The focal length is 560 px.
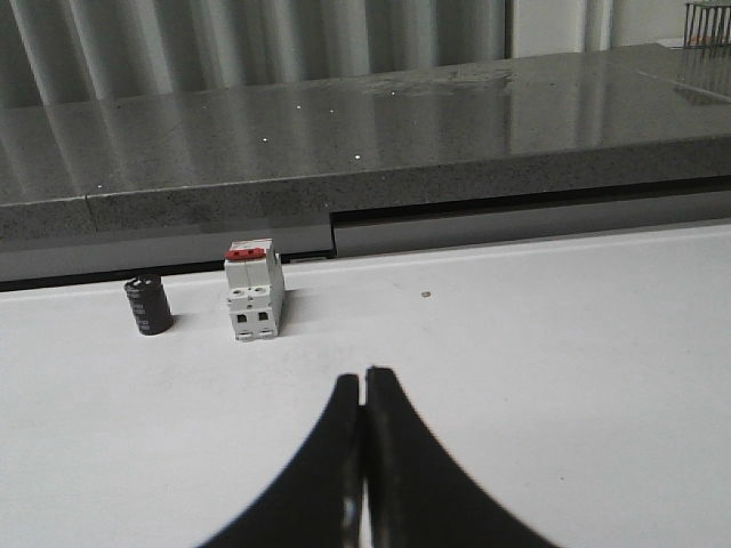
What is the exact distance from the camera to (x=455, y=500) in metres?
0.07

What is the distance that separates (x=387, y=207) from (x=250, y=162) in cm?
16.0

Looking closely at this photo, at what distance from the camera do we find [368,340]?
1.506 ft

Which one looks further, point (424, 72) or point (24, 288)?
point (424, 72)

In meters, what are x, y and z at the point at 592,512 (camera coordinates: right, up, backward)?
(0.121, -0.132, -0.298)

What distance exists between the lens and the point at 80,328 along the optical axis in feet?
1.72

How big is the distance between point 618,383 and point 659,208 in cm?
28.0

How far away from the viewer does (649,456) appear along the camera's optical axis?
0.33 metres

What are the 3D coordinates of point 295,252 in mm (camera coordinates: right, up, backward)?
(-71, 8, -599)

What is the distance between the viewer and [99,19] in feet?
3.22

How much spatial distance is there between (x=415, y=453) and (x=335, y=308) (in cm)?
43.1

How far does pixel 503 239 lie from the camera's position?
1.968 ft

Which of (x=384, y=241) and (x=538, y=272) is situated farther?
(x=384, y=241)

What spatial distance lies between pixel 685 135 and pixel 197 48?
815 millimetres

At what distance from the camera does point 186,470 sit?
35.3 centimetres

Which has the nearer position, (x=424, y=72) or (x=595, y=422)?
(x=595, y=422)

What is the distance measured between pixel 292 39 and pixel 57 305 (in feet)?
2.07

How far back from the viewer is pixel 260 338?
0.48 m

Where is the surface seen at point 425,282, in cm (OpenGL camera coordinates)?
(6.1, -2.1, -53.7)

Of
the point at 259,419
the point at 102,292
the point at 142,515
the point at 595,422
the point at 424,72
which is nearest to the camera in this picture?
the point at 142,515

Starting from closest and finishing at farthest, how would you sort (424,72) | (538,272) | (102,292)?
1. (538,272)
2. (102,292)
3. (424,72)

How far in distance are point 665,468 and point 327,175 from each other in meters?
0.36

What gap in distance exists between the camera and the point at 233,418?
392 millimetres
